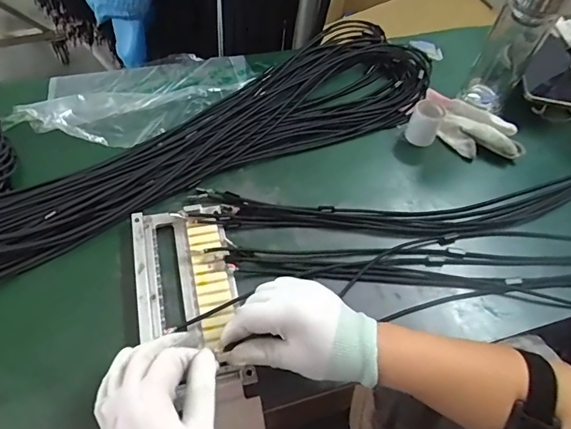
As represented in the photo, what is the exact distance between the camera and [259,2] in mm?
676

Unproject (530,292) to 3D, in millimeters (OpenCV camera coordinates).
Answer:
(269, 84, 518)

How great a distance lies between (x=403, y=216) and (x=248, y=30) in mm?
419

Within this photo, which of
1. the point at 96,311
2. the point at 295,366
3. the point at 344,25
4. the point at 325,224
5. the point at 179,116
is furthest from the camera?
the point at 344,25

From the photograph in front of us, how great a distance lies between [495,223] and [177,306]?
38.6 cm

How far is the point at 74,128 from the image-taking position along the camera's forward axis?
0.545 metres

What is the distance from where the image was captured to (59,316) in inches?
17.63

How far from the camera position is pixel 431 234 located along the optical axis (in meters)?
0.538

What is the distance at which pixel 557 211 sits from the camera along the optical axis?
59.4 centimetres

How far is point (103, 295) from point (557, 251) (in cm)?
52.1

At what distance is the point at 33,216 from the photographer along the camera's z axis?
48.3 centimetres

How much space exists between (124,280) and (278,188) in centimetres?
21.2

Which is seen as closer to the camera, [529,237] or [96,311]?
[96,311]

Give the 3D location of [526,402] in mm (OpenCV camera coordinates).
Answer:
(186, 144, 371)

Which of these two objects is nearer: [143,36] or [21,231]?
[21,231]

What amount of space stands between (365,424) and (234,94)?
1.904 ft

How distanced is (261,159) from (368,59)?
267 millimetres

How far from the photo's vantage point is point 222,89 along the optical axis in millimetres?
626

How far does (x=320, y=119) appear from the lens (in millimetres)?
625

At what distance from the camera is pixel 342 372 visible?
371mm

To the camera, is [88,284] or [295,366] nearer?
[295,366]

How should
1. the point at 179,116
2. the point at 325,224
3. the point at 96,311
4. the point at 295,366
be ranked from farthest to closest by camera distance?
the point at 179,116
the point at 325,224
the point at 96,311
the point at 295,366

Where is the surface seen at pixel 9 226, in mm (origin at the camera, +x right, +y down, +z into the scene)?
(-294, 13, 472)
